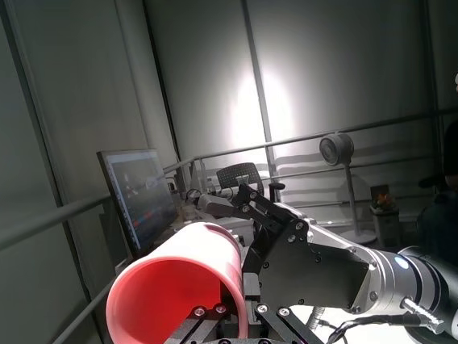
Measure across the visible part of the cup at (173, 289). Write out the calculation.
True span ~ 7.0 cm
Edges: (107, 304), (241, 275)
Span in the image = sqrt((241 - 107)**2 + (304 - 275)**2) = 137 px
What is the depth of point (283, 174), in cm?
322.7
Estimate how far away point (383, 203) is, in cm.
250.7
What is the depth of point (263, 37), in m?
2.936
